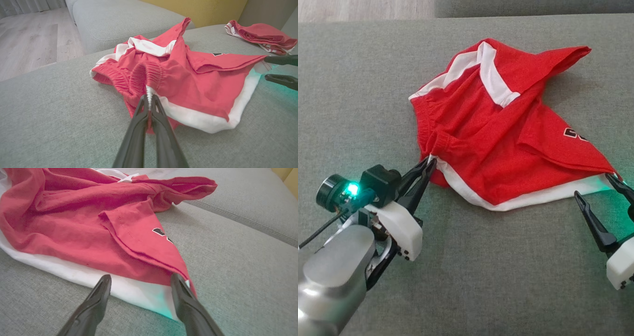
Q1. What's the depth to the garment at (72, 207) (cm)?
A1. 17.5 centimetres

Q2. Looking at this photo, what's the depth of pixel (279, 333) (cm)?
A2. 12.4 centimetres

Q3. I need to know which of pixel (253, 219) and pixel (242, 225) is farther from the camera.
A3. Pixel (253, 219)

